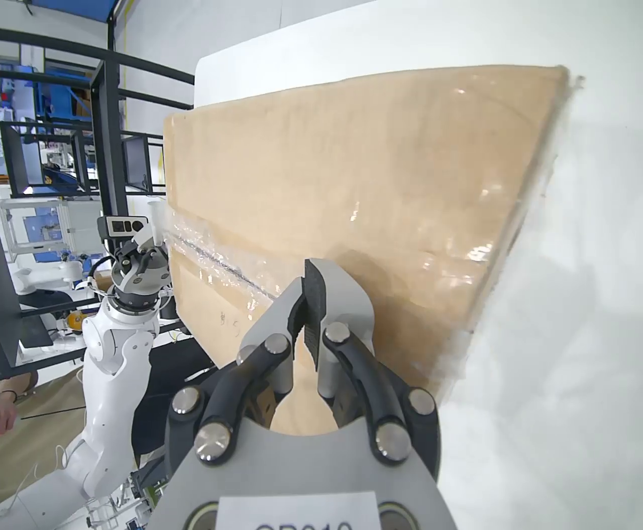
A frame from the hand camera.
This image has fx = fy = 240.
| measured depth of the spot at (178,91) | 66.7 in. |
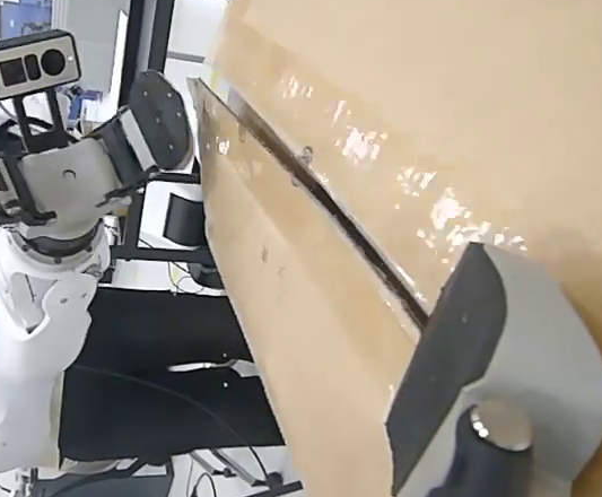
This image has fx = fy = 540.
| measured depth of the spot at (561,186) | 4.2 in. |
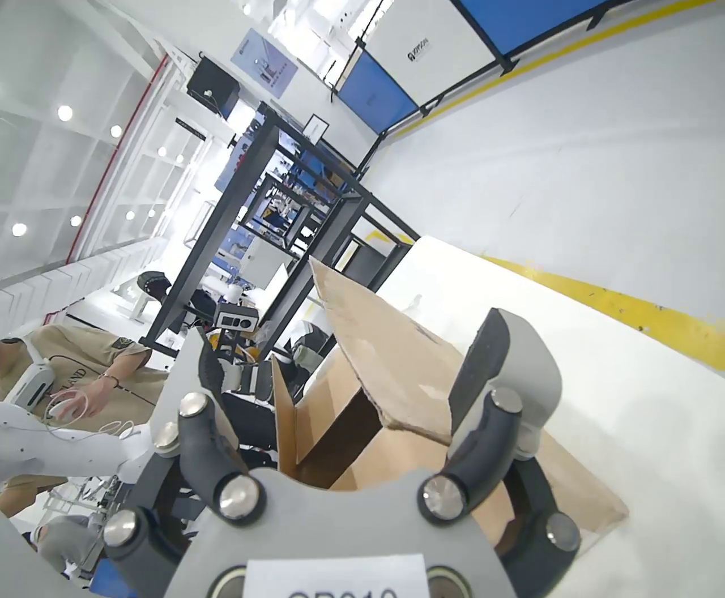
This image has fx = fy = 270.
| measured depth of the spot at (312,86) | 132.0 in. |
